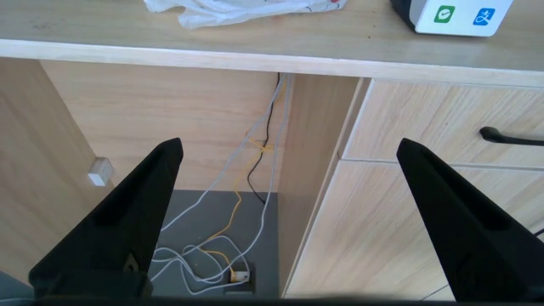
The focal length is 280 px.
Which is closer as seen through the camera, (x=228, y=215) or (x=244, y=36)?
(x=244, y=36)

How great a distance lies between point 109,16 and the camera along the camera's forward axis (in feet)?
0.99

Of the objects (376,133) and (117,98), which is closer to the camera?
(376,133)

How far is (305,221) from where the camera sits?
563 mm

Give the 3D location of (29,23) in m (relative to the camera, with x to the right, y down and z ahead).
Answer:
(-0.247, -0.143, 0.288)

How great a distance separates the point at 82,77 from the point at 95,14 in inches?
25.84

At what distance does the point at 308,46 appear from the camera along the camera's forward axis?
0.944ft

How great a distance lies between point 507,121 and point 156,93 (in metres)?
0.86

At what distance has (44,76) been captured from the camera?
819 mm

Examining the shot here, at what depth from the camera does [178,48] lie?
0.28 m

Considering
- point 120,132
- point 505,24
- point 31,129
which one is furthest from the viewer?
point 120,132

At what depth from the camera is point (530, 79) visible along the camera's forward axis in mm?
292

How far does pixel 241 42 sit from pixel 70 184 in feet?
3.13

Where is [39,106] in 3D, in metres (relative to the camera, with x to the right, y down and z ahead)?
(-0.665, -0.157, 0.808)

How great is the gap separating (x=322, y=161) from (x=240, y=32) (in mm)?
241

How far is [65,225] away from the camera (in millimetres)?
943

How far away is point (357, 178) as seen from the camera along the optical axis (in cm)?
40.9

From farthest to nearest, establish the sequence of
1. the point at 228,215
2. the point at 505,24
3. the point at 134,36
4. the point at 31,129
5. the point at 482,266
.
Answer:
the point at 228,215
the point at 31,129
the point at 505,24
the point at 134,36
the point at 482,266

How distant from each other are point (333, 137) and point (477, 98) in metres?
0.17

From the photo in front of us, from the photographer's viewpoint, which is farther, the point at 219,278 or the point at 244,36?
the point at 219,278

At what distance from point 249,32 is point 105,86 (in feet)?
2.45

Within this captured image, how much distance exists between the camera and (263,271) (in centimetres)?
106.1

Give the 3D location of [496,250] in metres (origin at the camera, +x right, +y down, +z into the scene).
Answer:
(0.060, 0.024, 0.073)
